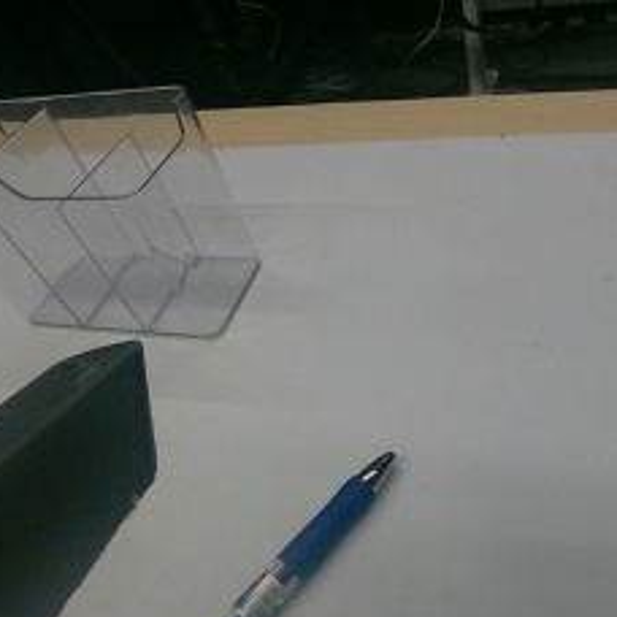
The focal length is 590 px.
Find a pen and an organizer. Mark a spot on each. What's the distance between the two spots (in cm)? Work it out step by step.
Pen: at (261, 602), depth: about 18.9 cm
Organizer: at (58, 223), depth: about 24.8 cm
Difference across the image: about 16.5 cm
Depth difference = 24.8 - 18.9 = 5.9 cm
Distance = sqrt(difference across the image^2 + depth difference^2) = sqrt(16.5^2 + 5.9^2) = 17.5 cm
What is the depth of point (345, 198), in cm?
34.7
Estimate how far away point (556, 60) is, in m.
1.653
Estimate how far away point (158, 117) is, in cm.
25.9
